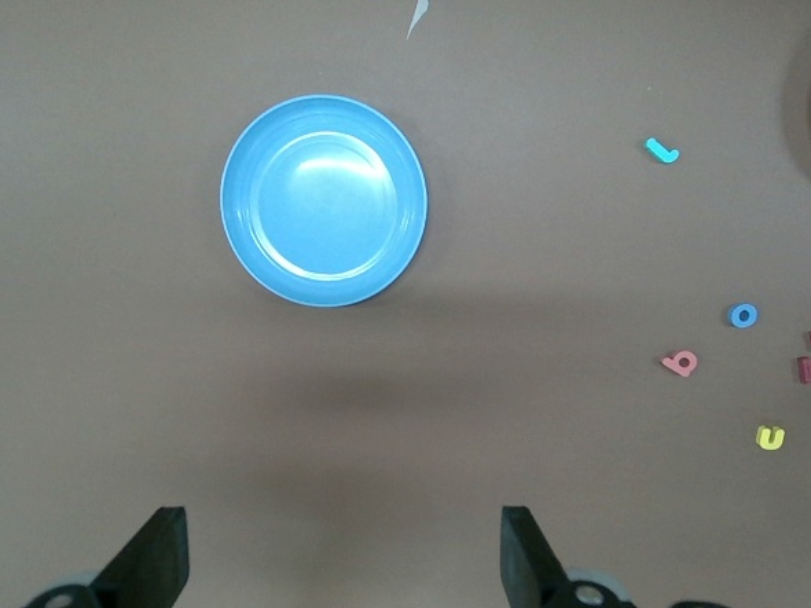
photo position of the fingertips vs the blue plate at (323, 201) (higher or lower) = lower
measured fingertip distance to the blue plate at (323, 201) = 40.2 cm
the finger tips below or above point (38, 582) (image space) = above
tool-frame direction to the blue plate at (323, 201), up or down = up
